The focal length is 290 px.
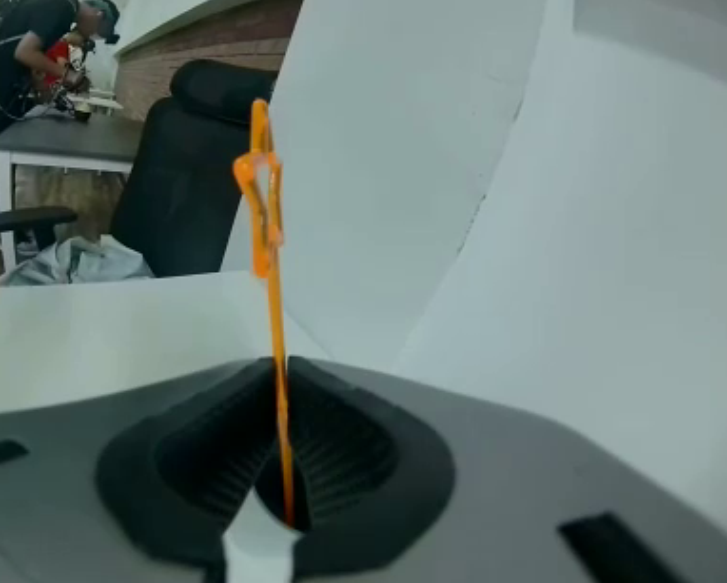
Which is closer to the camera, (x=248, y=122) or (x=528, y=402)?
(x=528, y=402)

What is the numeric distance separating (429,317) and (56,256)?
0.806 metres

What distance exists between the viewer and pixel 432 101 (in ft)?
0.898

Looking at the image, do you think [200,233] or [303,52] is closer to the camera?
[303,52]

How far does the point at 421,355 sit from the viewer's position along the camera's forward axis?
336 mm

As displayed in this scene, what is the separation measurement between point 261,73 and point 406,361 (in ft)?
2.269

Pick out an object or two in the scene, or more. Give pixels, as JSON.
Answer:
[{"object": "desk", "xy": [78, 138]}, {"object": "stick", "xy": [278, 343]}]

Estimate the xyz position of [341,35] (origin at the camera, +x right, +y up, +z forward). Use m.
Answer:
(-0.010, 0.364, 0.314)

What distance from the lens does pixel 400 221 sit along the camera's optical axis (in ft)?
1.060

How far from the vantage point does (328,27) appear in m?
0.324

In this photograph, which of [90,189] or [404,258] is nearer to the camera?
[404,258]

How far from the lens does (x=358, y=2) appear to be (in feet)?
0.938

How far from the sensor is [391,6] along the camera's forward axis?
0.869 ft

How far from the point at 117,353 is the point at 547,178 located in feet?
1.475

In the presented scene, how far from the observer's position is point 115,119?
45.28 inches

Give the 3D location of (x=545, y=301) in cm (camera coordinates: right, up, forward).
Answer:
(16.6, -1.5, 26.0)

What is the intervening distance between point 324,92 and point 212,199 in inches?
16.17

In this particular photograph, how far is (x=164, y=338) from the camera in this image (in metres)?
0.284
